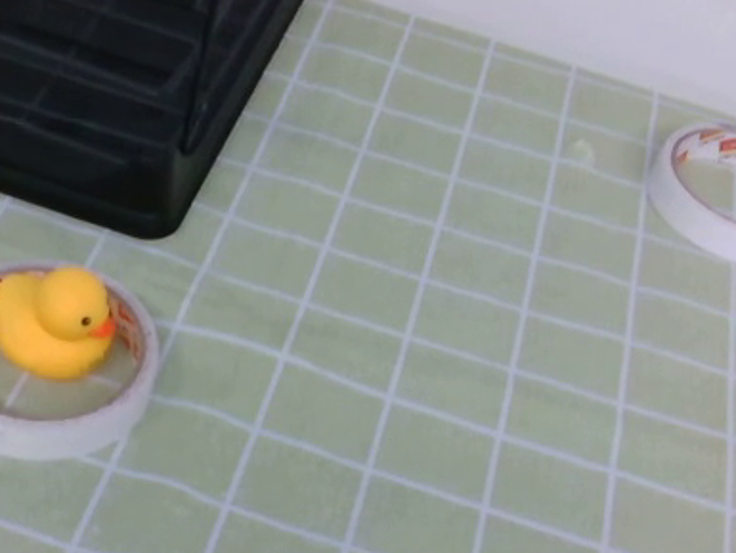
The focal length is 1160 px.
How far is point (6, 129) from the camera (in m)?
0.51
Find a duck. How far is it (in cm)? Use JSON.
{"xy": [54, 324], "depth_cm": 44.5}
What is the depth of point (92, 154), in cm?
50.5
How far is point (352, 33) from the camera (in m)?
0.65
